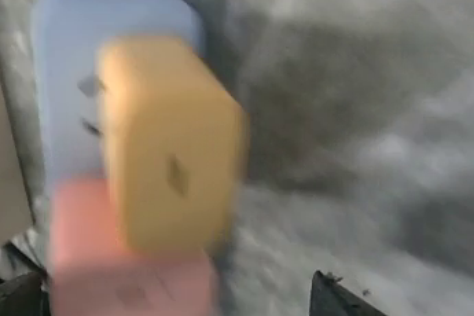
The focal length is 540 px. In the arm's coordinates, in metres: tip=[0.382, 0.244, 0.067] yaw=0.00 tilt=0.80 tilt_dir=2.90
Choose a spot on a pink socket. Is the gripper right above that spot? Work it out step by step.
Pink socket: pixel (113, 291)
Spot straight below the gripper: (285, 206)
Gap right in the image ~ -0.002 m
Gap up in the image ~ 0.011 m (measured parallel to the ground, though from here the point appears below the landing spot)
Image right, in the arm's axes = (cos(yaw), sin(yaw)) = (cos(0.00), sin(0.00)) = (1.000, 0.000)
Image up, in the arm's axes = (-sin(yaw), cos(yaw)) = (0.000, 1.000)
Move = gap right * image right + gap up * image up = -0.002 * (1.000, 0.000) + 0.011 * (0.000, 1.000) = (-0.002, 0.011) m
Goal = tip + move = (0.382, 0.244) + (-0.002, 0.011) = (0.380, 0.255) m
Length of the move = sqrt((-0.002)**2 + 0.011**2) = 0.011 m
Lined up (within 0.02 m)? 0.011 < 0.02, so yes
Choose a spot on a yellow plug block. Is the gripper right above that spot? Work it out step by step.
Yellow plug block: pixel (173, 127)
Spot straight below the gripper: (285, 206)
Gap right in the image ~ 0.004 m
Gap up in the image ~ 0.053 m
Image right, in the arm's axes = (cos(yaw), sin(yaw)) = (cos(0.00), sin(0.00)) = (1.000, 0.000)
Image up, in the arm's axes = (-sin(yaw), cos(yaw)) = (0.000, 1.000)
Move = gap right * image right + gap up * image up = 0.004 * (1.000, 0.000) + 0.053 * (0.000, 1.000) = (0.004, 0.053) m
Goal = tip + move = (0.382, 0.244) + (0.004, 0.053) = (0.386, 0.297) m
Length of the move = sqrt(0.004**2 + 0.053**2) = 0.053 m
Lined up (within 0.02 m)? 0.053 >= 0.02, so no
